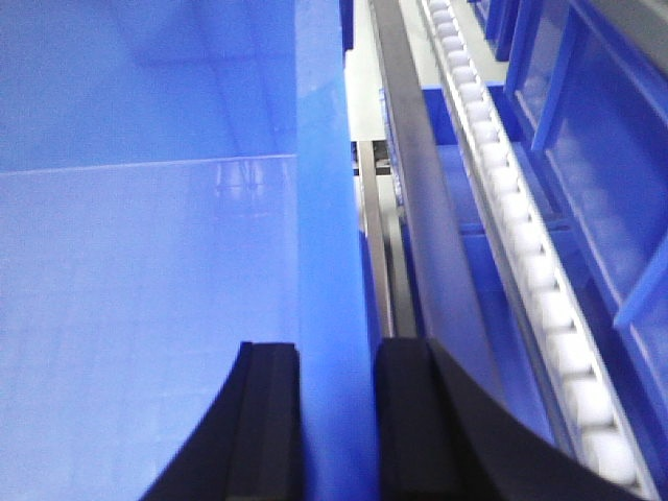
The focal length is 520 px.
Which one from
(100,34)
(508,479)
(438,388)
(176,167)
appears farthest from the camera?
(176,167)

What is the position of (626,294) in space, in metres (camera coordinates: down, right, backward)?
(0.041, 0.205, -0.363)

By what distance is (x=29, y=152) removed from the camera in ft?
1.04

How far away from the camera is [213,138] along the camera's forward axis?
0.32 meters

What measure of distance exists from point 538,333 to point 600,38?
0.703ft

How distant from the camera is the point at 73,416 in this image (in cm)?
25.8

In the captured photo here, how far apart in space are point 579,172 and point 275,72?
29.4 centimetres

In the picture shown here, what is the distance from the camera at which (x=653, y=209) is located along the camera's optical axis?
1.098ft

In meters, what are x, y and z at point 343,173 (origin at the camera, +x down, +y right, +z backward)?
(-0.018, 0.004, -0.152)

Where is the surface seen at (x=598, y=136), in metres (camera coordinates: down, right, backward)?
(-0.078, 0.208, -0.406)

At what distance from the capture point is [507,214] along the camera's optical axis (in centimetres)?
46.1

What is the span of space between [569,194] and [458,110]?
16.0 centimetres

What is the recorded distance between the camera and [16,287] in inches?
11.65

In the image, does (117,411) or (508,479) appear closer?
(508,479)

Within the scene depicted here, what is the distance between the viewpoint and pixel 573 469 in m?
0.07

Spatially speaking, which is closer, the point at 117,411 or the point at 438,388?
the point at 438,388

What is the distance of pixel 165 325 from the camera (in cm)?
27.9

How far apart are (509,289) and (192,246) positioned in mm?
261

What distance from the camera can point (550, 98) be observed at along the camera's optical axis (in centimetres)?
48.0

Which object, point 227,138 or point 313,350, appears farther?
point 227,138

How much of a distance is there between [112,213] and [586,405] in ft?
1.07

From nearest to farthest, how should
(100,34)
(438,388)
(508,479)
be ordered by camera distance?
(508,479), (438,388), (100,34)

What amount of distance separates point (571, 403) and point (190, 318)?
25.5cm
